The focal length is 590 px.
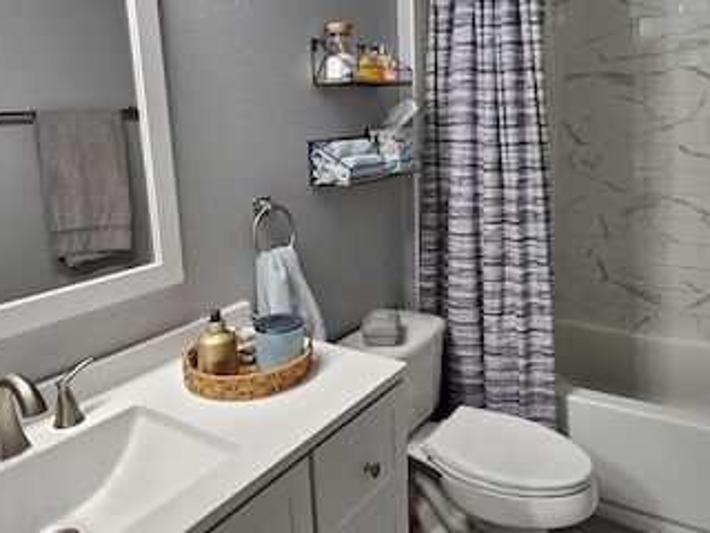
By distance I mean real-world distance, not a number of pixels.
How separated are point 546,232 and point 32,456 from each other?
1.54 meters

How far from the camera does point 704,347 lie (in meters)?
2.39

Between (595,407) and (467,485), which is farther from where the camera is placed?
(595,407)

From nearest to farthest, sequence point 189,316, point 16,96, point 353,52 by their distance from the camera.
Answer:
point 16,96 → point 189,316 → point 353,52

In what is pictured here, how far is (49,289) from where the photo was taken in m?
1.22

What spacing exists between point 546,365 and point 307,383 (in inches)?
41.0

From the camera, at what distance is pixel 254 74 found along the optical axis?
153cm

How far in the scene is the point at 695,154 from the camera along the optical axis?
2.28 m

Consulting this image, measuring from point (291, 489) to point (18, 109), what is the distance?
852 mm

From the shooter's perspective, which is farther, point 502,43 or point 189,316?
point 502,43

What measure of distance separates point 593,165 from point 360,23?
1.30 metres

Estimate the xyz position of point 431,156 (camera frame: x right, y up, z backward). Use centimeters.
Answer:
(29, 41, -211)

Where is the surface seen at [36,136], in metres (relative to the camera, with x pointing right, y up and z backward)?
(-0.59, 0.25, -1.17)

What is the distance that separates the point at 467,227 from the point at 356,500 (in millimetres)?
1058

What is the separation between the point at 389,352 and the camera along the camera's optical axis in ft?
5.99

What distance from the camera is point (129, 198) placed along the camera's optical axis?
1.32 metres

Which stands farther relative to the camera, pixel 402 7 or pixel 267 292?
pixel 402 7

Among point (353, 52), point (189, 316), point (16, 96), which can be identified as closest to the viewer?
point (16, 96)

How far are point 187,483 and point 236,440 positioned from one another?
0.10 meters

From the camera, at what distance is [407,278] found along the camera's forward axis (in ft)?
7.32

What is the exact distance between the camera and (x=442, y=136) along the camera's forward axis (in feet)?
6.71

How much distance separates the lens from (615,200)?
2.52m

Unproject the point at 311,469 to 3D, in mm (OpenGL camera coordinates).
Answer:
(-71, -370, -1151)
